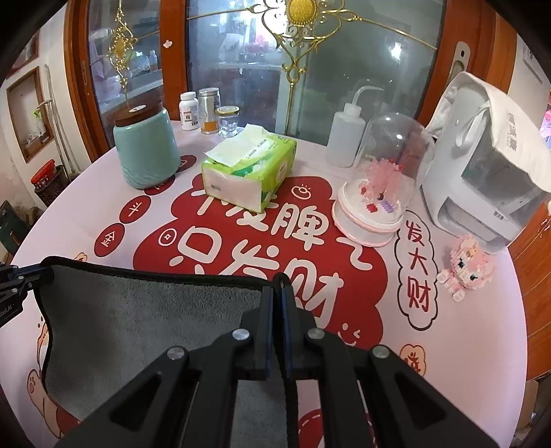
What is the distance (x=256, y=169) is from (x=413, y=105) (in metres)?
0.401

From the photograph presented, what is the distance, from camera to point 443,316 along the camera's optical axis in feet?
0.701

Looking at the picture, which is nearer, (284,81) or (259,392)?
(259,392)

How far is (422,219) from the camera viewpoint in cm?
33.3

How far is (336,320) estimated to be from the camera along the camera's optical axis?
8.38 inches

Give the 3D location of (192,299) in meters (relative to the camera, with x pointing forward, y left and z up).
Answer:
(0.148, 0.065, -0.048)

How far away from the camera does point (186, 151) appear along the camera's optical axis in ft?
1.328

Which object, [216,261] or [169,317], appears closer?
[169,317]

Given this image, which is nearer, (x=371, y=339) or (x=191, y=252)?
(x=371, y=339)

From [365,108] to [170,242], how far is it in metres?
0.480

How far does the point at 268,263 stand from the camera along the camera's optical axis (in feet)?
0.828

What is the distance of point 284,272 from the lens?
0.247 m

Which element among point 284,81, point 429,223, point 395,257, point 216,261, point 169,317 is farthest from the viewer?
point 284,81

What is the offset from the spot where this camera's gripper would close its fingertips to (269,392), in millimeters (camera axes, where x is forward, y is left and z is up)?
(24, 8, -104)

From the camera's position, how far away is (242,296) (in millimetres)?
146

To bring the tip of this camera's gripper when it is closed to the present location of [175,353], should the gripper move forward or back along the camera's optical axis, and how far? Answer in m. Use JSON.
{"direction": "back", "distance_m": 0.065}

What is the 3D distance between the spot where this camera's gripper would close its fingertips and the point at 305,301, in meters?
0.108

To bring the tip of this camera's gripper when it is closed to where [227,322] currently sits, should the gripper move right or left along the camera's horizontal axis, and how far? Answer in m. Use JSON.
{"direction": "left", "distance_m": 0.037}

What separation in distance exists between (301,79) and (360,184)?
0.337m

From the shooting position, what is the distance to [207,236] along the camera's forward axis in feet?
0.883

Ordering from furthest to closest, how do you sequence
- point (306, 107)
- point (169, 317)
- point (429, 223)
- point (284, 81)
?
point (306, 107)
point (284, 81)
point (429, 223)
point (169, 317)

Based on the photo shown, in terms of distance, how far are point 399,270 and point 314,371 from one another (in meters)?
0.251

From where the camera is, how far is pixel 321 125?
48.1 centimetres

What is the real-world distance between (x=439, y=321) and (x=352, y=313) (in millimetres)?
143

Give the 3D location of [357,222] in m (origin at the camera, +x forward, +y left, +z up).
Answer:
(0.260, -0.105, 0.019)

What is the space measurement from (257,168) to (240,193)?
4.1 centimetres

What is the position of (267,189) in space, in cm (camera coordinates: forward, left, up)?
(28.3, 1.3, 6.5)
